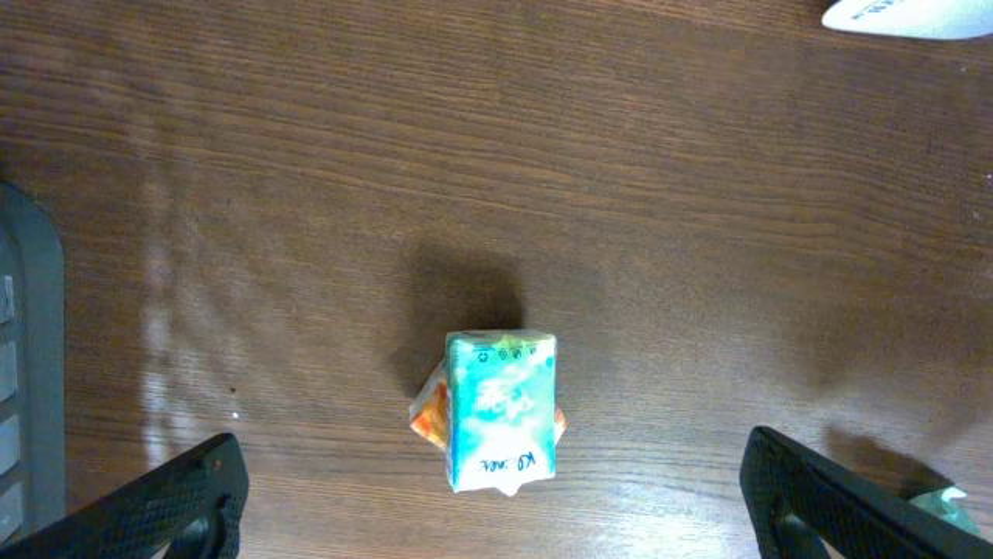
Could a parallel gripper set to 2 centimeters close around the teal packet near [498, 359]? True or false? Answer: false
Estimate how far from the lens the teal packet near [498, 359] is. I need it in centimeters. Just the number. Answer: 23.7
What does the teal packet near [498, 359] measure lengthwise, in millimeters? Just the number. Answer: 78
